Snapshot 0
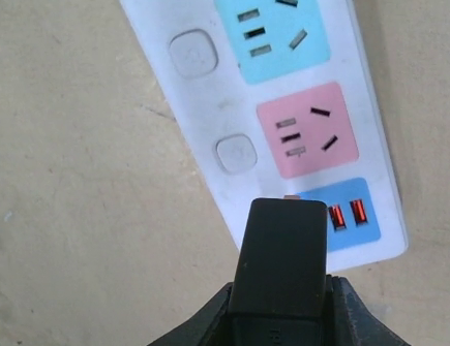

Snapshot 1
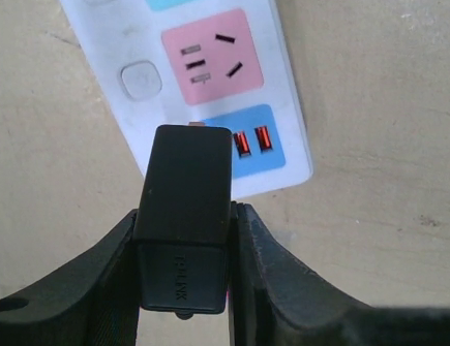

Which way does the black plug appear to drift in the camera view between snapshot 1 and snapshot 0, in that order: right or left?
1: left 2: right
2: right
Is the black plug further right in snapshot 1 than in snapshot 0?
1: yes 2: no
2: no
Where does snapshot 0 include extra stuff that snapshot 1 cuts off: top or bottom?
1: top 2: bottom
1: top
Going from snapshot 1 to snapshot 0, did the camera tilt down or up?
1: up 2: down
1: up
